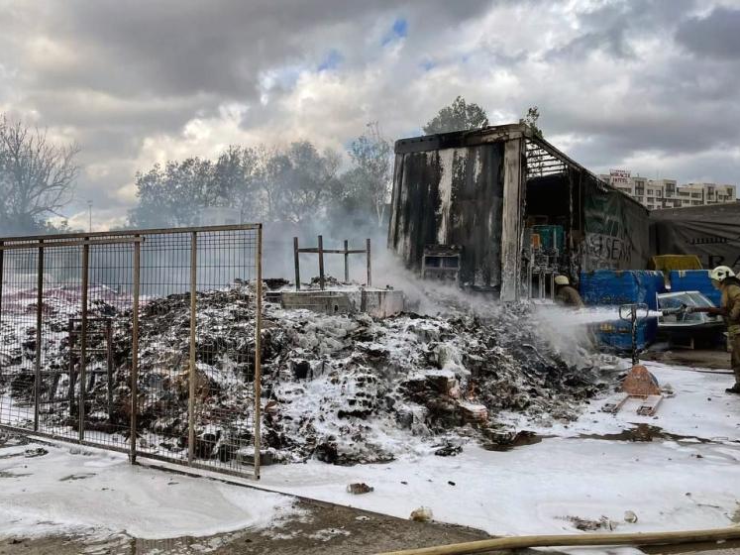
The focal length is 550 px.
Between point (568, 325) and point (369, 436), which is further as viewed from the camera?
point (568, 325)

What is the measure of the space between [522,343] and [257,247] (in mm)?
6803

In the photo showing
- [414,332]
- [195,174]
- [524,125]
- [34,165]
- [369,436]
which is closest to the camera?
[369,436]

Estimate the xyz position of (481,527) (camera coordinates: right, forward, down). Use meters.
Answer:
(0.73, 3.54, 1.62)

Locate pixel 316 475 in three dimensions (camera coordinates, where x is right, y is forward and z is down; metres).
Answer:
(-0.45, 4.66, 1.68)

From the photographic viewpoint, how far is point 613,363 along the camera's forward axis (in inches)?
401

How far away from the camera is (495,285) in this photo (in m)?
12.9

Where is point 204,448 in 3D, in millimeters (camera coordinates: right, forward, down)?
(-1541, 5146, 1594)

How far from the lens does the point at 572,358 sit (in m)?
10.3

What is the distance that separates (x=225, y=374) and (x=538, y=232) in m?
11.6

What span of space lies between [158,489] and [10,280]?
3.76 m

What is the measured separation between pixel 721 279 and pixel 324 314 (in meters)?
6.03

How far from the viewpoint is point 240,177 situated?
4824cm

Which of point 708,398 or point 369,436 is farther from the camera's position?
point 708,398

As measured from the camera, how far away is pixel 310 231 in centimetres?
4070

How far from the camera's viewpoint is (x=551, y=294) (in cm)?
1452

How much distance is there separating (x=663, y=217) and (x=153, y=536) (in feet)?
85.1

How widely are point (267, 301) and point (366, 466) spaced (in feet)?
15.5

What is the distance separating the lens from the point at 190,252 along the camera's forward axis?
16.1 feet

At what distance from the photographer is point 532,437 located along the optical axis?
5.92 meters

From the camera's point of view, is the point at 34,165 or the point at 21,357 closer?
the point at 21,357

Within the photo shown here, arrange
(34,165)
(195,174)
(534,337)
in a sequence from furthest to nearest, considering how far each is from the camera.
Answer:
(195,174)
(34,165)
(534,337)

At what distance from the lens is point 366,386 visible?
6.05 m
